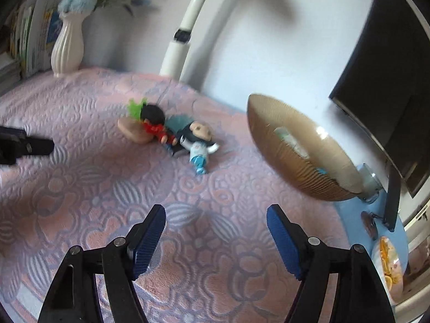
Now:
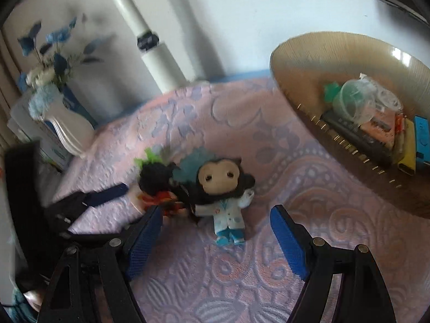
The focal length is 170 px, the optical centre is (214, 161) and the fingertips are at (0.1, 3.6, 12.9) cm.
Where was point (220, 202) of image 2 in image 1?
[200, 143]
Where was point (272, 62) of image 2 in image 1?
[248, 99]
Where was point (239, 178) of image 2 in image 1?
[211, 138]
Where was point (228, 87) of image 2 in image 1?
[206, 99]
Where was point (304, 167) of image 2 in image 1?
[240, 157]
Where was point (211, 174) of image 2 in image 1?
[199, 127]
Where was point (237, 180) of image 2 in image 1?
[211, 137]
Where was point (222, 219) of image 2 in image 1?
[199, 151]
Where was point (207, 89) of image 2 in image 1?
[193, 92]
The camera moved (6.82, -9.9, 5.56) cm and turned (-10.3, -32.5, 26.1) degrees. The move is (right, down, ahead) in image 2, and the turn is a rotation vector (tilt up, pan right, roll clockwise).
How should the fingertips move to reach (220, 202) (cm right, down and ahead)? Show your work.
Same point in image 1: (200, 143)
Lens distortion: small
Corrected for the turn = (200, 143) rotated by (10.3, 32.5, -26.1) degrees = (285, 93)
Disparity in y = 93 − 202 = -109 px
Pixels from centre = 93 − 161 = -68 px
Depth = (focal length × move down − pixels from centre × move ahead) / disparity = (170 × (-9.9) − (-68) × 5.56) / (-109) = (-1683 − (-378.08)) / (-109) = -1304.92 / (-109) = 12.0 cm
Right of the camera = (x − centre x) × depth / focal length = (220 − 214) × 12.0 / 170 = 0.4 cm
Down from the camera = (y − centre y) × depth / focal length = (202 − 161) × 12.0 / 170 = 2.9 cm
From the fingertips = (right, down, depth) − fingertips = (0.4, 2.9, 12.0) − (0.1, 3.6, 12.9) = (0.3, -0.7, -0.9) cm
Between the fingers? yes
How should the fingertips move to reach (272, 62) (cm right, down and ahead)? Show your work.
Same point in image 1: (248, 99)
Lens distortion: too large to triangulate
Estimated depth ≈ 12.2 cm
Right of the camera ≈ 5.0 cm
Down from the camera ≈ -8.4 cm
From the fingertips = (right, down, depth) − fingertips = (5.0, -8.4, 12.2) − (0.1, 3.6, 12.9) = (4.9, -12.0, -0.7) cm
Between the fingers? no
